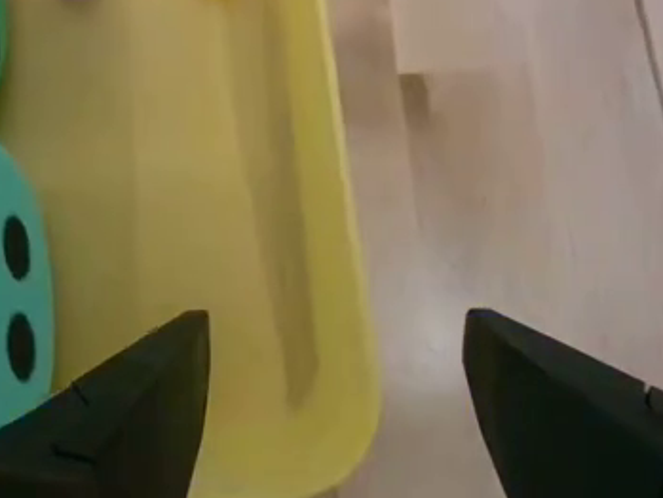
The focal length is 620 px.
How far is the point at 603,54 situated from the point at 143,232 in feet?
0.532

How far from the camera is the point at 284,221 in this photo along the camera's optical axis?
0.623 ft

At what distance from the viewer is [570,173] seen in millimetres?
200

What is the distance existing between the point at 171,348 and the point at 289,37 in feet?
0.477

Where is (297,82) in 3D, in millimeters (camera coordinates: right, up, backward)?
(-12, 55, -200)

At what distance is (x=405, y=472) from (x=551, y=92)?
0.129 m

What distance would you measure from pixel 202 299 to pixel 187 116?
0.195 feet

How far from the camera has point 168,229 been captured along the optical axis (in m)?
0.187

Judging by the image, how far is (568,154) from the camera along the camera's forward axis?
201 millimetres

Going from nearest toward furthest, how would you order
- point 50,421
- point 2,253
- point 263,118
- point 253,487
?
point 50,421
point 2,253
point 253,487
point 263,118

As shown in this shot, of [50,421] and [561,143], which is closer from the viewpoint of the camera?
[50,421]

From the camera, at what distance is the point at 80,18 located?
0.652 ft

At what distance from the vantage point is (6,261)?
0.470 feet

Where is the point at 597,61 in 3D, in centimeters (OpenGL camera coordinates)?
(8.8, 6.3, -20.9)

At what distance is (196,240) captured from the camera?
18.7 cm

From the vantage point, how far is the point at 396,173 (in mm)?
196

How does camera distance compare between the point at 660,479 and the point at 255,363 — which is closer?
the point at 660,479

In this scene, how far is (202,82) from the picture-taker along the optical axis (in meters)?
0.197

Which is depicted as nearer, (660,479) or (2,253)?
(660,479)

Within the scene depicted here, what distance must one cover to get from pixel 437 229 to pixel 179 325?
0.114m

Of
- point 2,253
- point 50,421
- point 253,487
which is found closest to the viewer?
point 50,421

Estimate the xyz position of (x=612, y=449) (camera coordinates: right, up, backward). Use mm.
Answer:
(31, -22, -71)

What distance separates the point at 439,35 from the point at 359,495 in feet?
0.482
